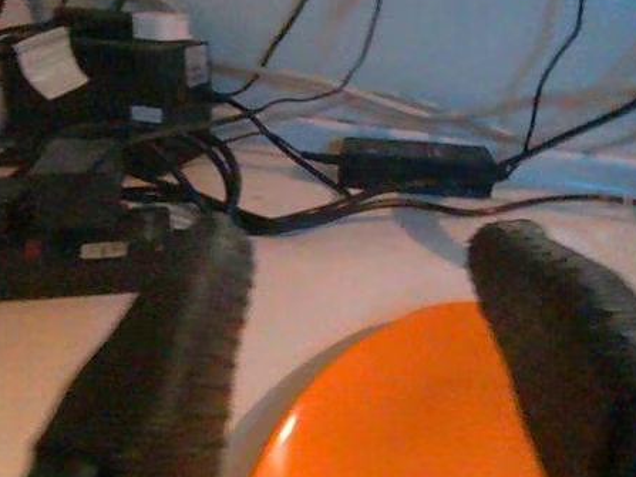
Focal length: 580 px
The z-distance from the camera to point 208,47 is 0.547 meters.
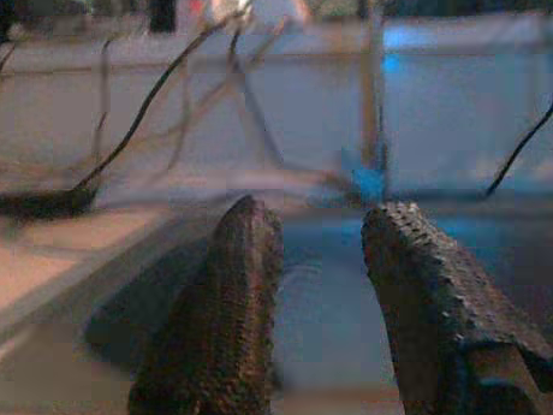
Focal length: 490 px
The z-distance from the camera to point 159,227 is 0.572 meters.
